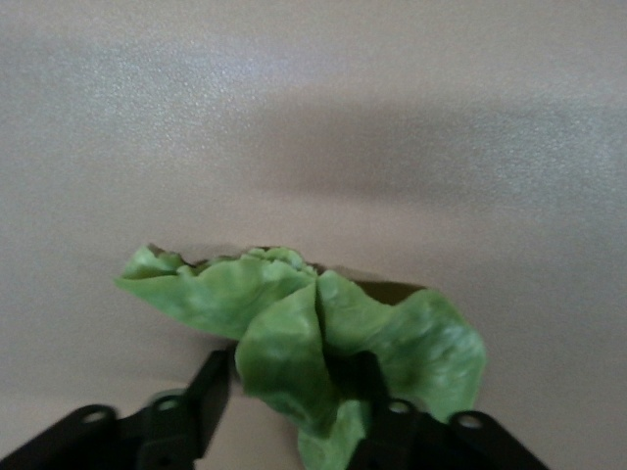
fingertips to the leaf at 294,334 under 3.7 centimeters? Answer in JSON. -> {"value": false}
